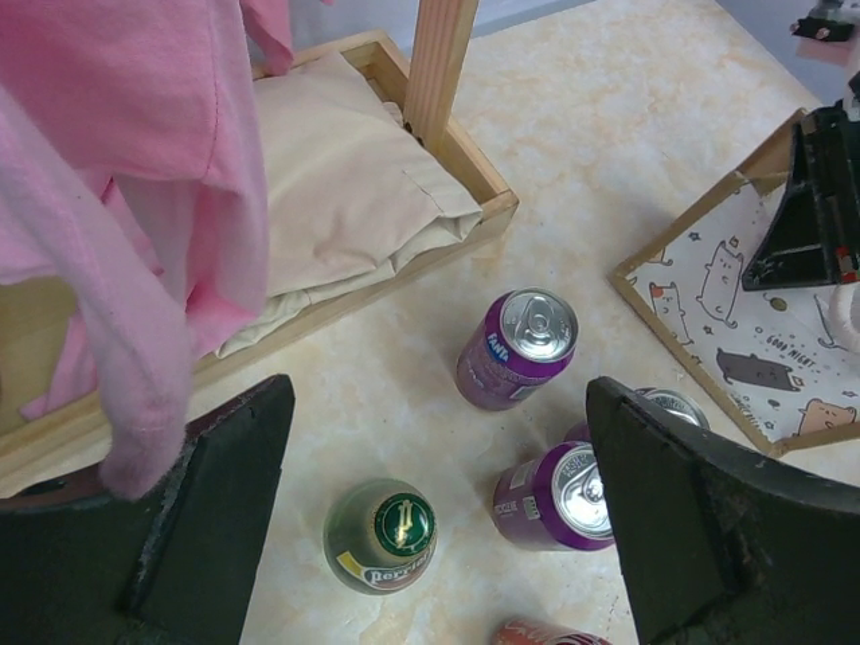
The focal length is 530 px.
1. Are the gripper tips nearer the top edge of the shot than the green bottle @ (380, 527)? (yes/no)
yes
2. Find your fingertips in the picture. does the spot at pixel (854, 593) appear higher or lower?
lower
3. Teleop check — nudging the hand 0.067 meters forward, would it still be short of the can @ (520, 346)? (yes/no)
yes
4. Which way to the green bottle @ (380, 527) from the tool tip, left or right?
left
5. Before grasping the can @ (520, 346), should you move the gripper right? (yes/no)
yes
